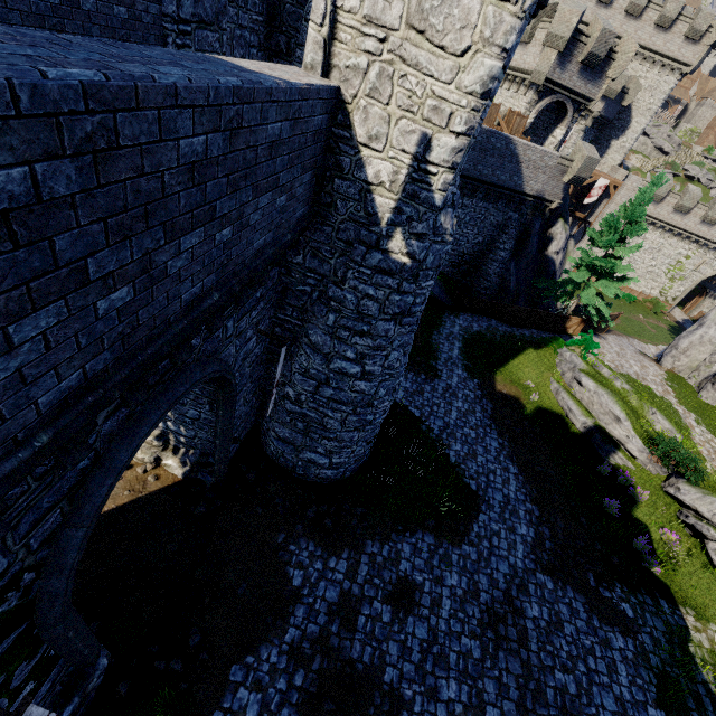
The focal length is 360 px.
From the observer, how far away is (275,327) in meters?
10.8

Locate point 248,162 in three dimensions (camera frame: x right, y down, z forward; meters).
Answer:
(-1.41, -2.53, 4.64)

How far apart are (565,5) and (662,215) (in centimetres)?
2598

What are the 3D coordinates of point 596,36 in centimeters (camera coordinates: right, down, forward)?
(1456, -1961, 2183)

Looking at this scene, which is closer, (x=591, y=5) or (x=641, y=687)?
(x=641, y=687)

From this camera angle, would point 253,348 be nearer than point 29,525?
No

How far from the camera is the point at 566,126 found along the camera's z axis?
85.3ft

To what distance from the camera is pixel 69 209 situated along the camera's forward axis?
8.23 feet

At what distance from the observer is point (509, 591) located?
1191cm

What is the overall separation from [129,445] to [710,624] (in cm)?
1925

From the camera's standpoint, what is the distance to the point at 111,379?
3.60 m

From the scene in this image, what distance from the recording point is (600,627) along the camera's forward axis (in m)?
11.7

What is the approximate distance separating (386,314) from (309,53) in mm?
5500

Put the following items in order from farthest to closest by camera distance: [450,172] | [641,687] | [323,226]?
[641,687], [323,226], [450,172]

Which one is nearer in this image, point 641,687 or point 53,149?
point 53,149

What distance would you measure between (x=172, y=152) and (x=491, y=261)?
26.8 m

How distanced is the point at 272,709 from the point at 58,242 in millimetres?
10626

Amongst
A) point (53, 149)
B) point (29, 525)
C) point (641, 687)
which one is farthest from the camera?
point (641, 687)

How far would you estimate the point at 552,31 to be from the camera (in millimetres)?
21641

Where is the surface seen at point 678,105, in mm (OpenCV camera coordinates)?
(57971, -45629, 64750)

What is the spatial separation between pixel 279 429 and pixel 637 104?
50001mm

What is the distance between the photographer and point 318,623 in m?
9.73

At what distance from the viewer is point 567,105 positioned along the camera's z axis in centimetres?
2495
